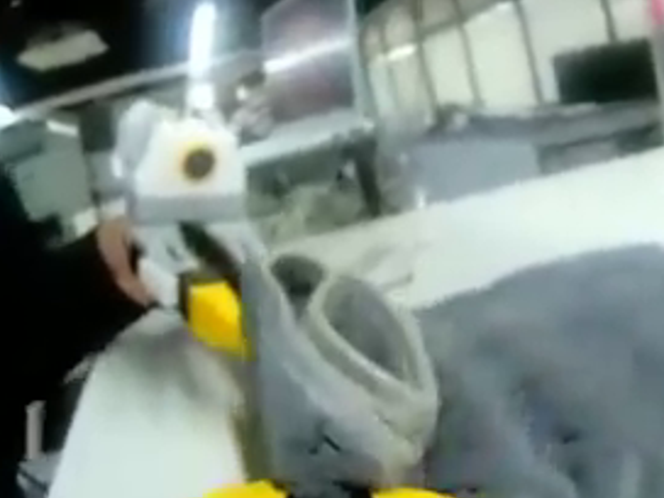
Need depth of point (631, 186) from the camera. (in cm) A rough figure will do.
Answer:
59 centimeters
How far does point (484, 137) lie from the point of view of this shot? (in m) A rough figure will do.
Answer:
2.37 meters
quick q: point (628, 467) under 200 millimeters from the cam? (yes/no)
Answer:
yes
